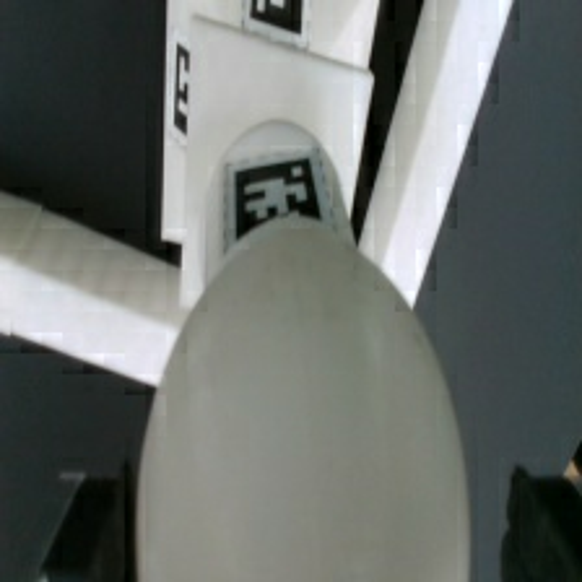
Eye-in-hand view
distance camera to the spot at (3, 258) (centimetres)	17
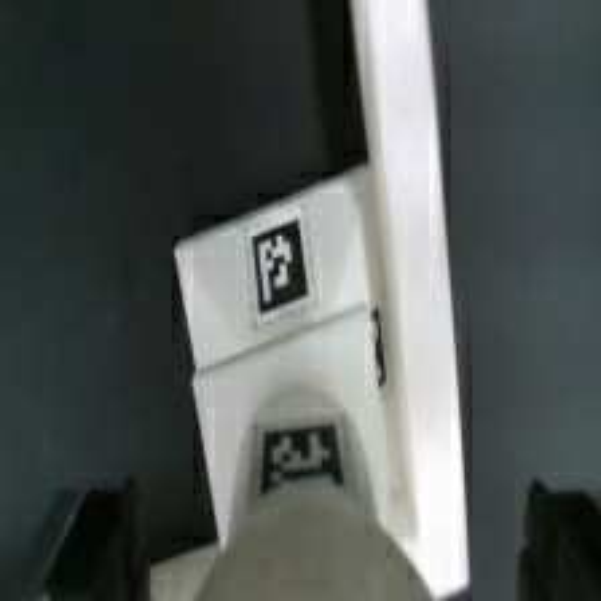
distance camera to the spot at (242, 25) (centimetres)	17
